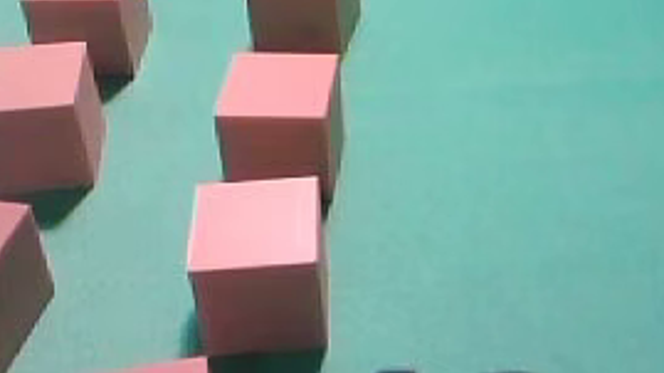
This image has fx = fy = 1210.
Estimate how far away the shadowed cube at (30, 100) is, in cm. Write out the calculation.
Physical size ≈ 4.0 cm
Endpoints: (24, 46), (41, 189)
Size in the image = sqrt((41 - 24)^2 + (189 - 46)^2) = 144 px
Distance from the camera = focal length * physical size / size in the image = 1210 * 4.0 / 144 = 33.6 cm
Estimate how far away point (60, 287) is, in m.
0.31
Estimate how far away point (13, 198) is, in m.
0.34
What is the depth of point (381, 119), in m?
0.36
